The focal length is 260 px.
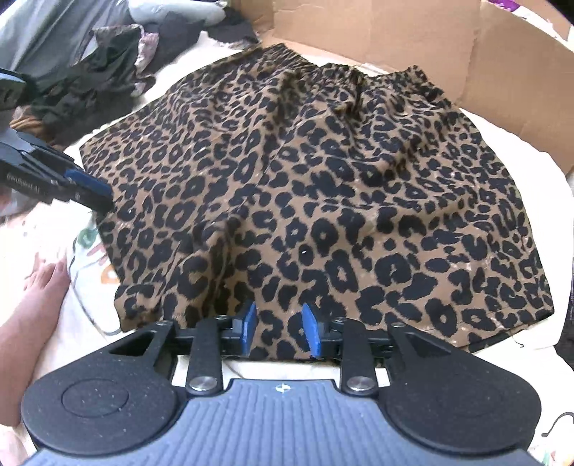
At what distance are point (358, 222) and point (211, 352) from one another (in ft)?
0.54

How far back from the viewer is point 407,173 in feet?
0.80

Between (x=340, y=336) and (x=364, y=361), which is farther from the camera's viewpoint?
(x=340, y=336)

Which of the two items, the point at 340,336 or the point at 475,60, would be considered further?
the point at 475,60

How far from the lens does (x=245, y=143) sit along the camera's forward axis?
0.887 feet

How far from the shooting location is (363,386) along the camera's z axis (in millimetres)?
54

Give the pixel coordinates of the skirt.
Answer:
(316,201)

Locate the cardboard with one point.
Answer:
(413, 39)

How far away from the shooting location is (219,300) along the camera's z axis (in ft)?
0.64

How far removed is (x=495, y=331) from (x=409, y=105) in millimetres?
294

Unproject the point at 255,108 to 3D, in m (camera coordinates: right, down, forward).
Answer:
(-0.035, -0.163, 0.288)

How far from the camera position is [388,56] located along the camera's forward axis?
1.250 ft

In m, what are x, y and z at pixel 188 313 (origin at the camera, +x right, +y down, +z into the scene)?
(-0.058, 0.042, 0.148)

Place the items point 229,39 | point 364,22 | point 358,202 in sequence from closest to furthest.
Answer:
point 358,202, point 364,22, point 229,39

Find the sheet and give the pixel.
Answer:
(520, 169)

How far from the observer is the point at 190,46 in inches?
16.34

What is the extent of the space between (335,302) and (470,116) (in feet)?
1.20

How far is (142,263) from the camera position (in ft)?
0.72

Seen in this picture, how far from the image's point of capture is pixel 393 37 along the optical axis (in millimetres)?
343

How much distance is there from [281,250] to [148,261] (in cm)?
12.2
